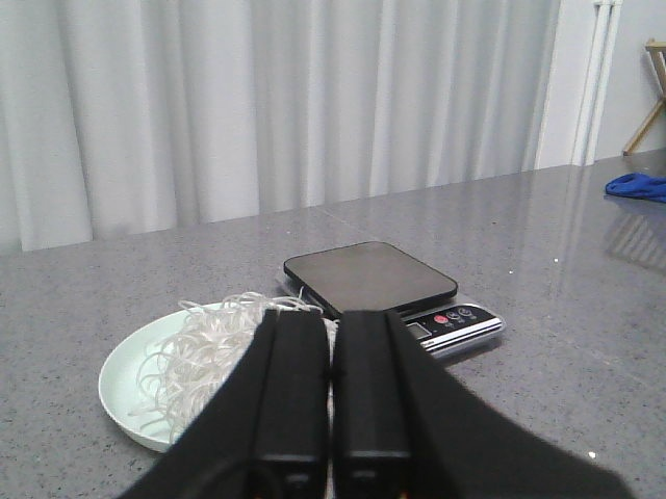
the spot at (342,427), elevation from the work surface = 19.4 centimeters.
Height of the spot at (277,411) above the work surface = 19.7 centimeters.
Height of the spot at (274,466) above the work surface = 19.6 centimeters.
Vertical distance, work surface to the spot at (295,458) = 19.7 centimeters.
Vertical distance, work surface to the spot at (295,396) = 19.7 centimeters.
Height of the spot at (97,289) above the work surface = 0.0 centimeters.
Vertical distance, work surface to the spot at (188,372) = 4.4 centimeters.
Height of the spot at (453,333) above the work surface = 2.2 centimeters.
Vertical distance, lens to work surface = 25.1 centimeters.
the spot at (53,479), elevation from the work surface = 0.0 centimeters.
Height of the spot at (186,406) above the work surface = 2.8 centimeters.
